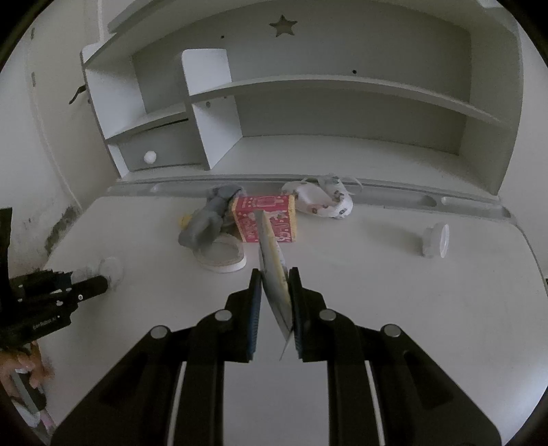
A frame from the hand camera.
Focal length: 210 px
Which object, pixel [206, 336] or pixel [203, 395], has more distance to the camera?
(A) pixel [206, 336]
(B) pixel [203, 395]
(A)
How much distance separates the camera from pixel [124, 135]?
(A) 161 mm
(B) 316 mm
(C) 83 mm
(B)
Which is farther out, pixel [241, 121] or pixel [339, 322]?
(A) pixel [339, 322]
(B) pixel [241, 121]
(B)
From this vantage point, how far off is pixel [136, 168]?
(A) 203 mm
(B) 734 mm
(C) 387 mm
(C)
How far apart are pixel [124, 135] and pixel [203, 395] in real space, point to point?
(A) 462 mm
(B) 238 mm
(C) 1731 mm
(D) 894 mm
(A)
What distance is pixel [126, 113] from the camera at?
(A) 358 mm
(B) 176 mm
(A)
